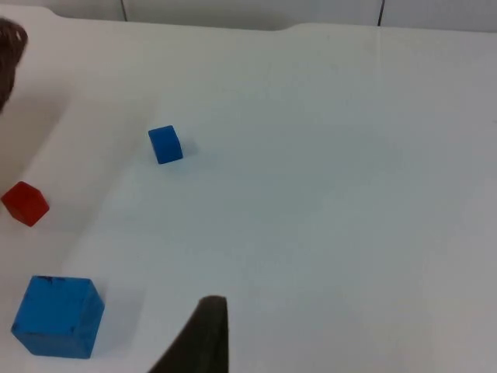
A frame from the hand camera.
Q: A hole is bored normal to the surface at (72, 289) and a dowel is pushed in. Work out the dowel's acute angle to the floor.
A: 89 degrees.
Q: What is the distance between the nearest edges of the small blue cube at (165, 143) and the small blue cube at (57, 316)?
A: 179mm.
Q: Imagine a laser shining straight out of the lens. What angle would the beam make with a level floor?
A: 48 degrees.
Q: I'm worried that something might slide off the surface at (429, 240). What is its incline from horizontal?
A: 0 degrees.
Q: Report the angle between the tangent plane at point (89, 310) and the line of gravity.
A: 0 degrees.
